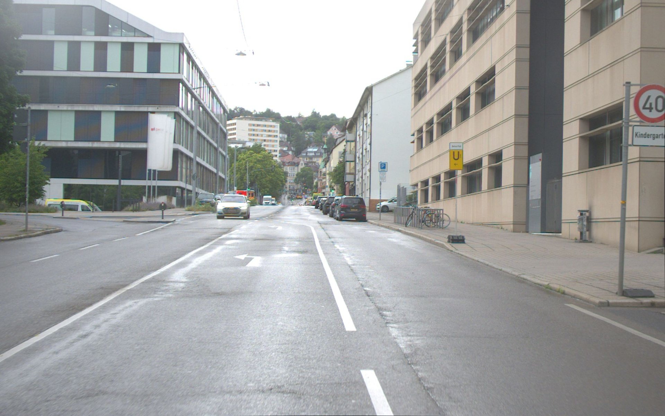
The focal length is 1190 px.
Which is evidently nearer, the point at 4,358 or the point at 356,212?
the point at 4,358

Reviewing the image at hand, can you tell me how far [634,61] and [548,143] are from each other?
63.3 feet

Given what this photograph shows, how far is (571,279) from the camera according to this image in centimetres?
2210

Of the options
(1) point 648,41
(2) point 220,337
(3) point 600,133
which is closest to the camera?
(2) point 220,337

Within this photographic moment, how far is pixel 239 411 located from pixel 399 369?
256cm

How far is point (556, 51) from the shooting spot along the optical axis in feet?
175

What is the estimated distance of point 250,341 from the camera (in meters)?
12.2

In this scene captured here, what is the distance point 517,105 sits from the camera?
175ft

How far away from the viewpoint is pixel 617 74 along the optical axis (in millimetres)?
36063

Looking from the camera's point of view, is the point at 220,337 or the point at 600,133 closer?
the point at 220,337

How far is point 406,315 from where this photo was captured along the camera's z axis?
15030 millimetres

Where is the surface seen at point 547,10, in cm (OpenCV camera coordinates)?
(976, -864, 5338)

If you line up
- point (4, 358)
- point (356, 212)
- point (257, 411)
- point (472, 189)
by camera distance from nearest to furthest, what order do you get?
point (257, 411) < point (4, 358) < point (472, 189) < point (356, 212)

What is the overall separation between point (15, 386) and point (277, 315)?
223 inches

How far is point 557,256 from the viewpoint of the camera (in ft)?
99.4

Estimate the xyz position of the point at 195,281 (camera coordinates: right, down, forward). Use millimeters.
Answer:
(-2279, 1305, 20017)

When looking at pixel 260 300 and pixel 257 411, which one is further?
pixel 260 300

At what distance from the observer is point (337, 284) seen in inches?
767

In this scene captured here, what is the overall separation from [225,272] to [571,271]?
7323 mm

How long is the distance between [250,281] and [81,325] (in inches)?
273

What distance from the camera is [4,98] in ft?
170

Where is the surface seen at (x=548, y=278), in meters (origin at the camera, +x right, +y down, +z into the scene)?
(4.07, 1.38, 22.15)

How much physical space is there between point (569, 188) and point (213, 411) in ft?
125
